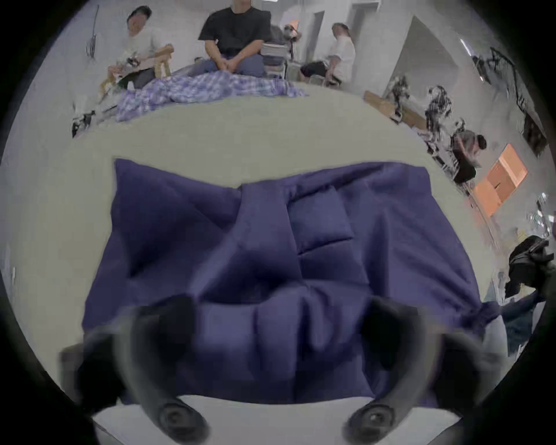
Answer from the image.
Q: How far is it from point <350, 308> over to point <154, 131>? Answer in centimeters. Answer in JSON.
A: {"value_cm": 43.7}
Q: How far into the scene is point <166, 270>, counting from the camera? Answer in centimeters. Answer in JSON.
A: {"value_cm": 11.3}
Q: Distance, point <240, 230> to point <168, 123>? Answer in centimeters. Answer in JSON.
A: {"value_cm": 36.6}
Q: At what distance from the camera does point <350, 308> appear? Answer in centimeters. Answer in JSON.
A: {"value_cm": 7.5}
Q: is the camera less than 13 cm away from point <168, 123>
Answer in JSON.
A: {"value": false}
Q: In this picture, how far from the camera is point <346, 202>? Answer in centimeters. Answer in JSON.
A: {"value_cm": 18.5}
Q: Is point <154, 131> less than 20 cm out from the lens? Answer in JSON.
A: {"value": false}
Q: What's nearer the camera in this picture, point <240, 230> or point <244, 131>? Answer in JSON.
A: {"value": "point <240, 230>"}
